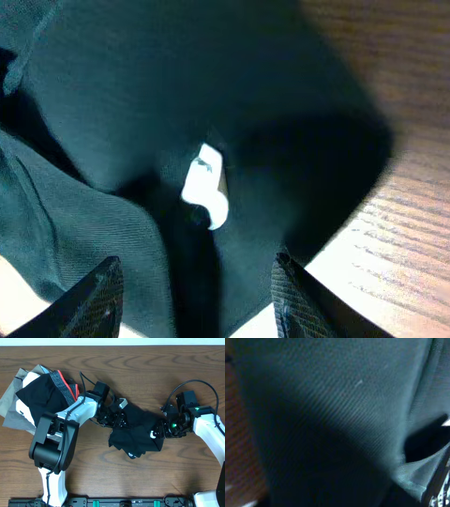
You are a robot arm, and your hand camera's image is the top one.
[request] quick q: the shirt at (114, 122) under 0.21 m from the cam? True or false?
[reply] true
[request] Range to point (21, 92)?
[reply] 16.1 cm
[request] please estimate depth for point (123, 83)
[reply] 13.7 cm
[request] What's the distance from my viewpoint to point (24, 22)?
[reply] 14.3 cm
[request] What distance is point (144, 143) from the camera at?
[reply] 14.4 cm
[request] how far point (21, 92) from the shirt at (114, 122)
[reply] 6.6 cm
